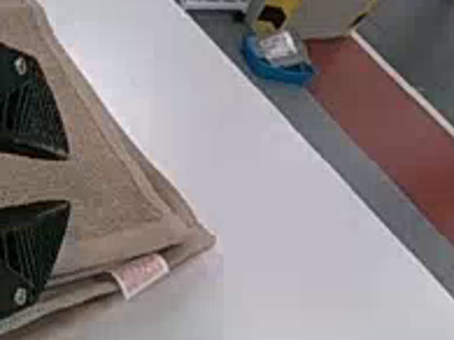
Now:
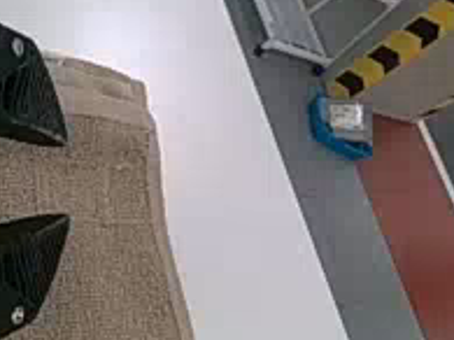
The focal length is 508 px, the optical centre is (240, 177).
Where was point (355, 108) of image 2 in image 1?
[282, 35]
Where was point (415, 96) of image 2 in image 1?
[337, 10]
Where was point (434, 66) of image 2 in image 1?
out of view
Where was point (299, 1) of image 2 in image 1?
out of view
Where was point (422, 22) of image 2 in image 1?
out of view
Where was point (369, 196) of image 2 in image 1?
[327, 110]
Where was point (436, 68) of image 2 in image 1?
out of view
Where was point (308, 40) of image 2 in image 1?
out of view
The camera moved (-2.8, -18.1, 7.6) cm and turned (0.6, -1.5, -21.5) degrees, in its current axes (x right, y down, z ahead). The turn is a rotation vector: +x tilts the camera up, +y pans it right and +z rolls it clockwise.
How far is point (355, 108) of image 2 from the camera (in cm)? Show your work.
In image 1: (282, 35)
Lens distortion: small
Corrected for the turn = (282, 35) rotated by (-0.6, 1.5, 21.5) degrees = (343, 68)
Disparity in y = 68 − 108 = -40 px
Pixels from centre = 68 − 177 = -109 px
Depth = (focal length × move down − pixels from centre × move ahead) / disparity = (508 × (-18.1) − (-109) × 7.6) / (-40) = (-9194.8 − (-828.4)) / (-40) = -8366.4 / (-40) = 209.2 cm
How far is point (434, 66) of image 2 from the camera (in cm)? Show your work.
In image 1: out of view, so can't triangulate
Estimated depth ≈ 231.0 cm
